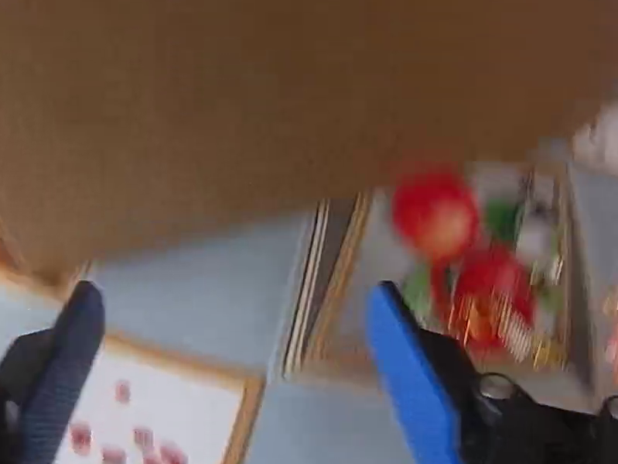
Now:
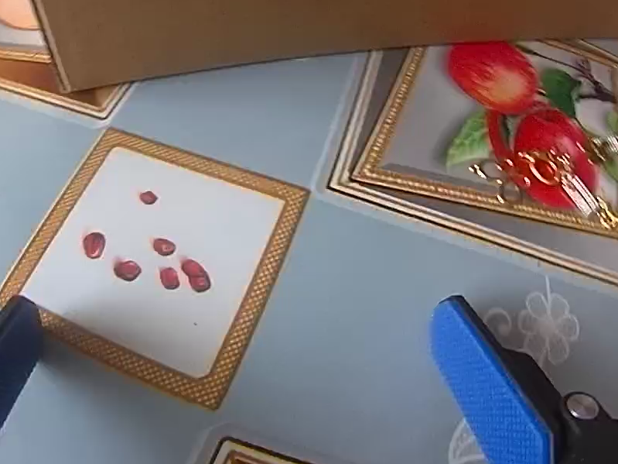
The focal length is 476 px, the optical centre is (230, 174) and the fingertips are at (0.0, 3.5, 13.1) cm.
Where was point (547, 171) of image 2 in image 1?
[487, 315]
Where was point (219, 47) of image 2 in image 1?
[171, 224]
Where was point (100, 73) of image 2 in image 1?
[58, 260]
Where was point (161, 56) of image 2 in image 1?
[115, 239]
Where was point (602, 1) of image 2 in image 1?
[548, 114]
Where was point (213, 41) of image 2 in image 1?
[166, 226]
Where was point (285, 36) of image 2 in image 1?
[235, 213]
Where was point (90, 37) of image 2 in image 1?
[45, 234]
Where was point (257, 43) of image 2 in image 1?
[208, 222]
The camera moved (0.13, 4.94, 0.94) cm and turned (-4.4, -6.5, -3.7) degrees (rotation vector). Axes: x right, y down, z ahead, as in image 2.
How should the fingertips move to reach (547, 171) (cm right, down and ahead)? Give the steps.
Match in image 1: (487, 315)
Lens distortion: too large to triangulate
Depth by eye: about 13.9 cm
Right of the camera: about 11.1 cm
Down from the camera: about -0.1 cm
Offset = (right, down, depth) - fingertips = (11.1, -0.1, 13.9) - (0.0, 3.5, 13.1) = (11.1, -3.6, 0.8) cm
If I closed now, would that point be between the fingertips? no
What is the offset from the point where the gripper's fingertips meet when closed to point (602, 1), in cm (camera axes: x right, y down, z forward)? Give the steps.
Match in image 1: (548, 114)
Lens distortion: too large to triangulate
Depth by eye: about 16.2 cm
Right of the camera: about 17.5 cm
Down from the camera: about -8.1 cm
Offset = (right, down, depth) - fingertips = (17.5, -8.1, 16.2) - (0.0, 3.5, 13.1) = (17.5, -11.6, 3.1) cm
If I closed now, would that point be between the fingertips? no
